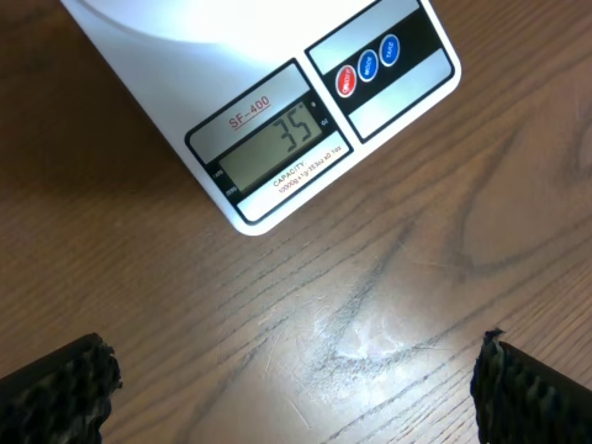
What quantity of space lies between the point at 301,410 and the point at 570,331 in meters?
0.180

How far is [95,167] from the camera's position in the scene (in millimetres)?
204

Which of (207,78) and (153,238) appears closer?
(207,78)

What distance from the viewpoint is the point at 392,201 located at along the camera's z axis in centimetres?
23.2

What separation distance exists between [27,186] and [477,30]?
10.37 inches

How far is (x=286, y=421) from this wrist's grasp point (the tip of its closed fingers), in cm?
15.4

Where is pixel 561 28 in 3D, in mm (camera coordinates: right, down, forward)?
(165, -120, 245)

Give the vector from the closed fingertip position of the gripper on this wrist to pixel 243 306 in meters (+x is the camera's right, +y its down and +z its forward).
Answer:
(-0.028, 0.012, 0.125)

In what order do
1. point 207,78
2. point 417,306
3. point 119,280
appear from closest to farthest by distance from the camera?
point 207,78
point 119,280
point 417,306

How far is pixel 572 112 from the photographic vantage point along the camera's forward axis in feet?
0.817

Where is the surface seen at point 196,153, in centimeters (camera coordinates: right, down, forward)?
(-4.7, -3.3, 19.2)

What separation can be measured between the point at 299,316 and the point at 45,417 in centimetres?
15.8

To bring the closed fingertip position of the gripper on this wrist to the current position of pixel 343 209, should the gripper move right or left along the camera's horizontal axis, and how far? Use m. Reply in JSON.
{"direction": "right", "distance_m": 0.027}

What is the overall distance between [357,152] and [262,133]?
0.051 metres

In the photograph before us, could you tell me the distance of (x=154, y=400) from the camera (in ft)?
0.704

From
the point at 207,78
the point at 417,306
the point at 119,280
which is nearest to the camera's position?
the point at 207,78

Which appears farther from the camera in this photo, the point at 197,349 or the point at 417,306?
the point at 417,306

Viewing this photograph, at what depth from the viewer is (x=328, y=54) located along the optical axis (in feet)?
0.655

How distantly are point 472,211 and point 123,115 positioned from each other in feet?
0.669

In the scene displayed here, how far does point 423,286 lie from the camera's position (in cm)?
23.7

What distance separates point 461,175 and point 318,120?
0.097 metres

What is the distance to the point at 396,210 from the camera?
23.2 centimetres

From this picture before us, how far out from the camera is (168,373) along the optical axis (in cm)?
21.5

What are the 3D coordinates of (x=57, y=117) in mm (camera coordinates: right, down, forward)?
(-120, -52, 200)

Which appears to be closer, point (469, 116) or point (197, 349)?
point (197, 349)

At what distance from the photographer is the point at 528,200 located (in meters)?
0.246

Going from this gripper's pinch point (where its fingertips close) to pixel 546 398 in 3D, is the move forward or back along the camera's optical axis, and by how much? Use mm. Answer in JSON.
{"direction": "back", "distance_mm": 21}
